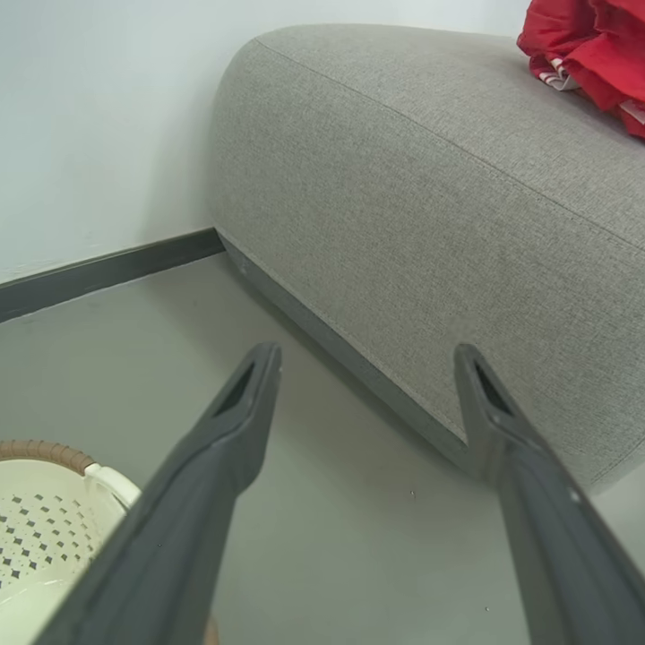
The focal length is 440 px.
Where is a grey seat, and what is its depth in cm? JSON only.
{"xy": [451, 211], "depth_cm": 33.3}
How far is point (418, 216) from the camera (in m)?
0.35
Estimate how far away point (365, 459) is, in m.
0.50
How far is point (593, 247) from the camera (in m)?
0.29
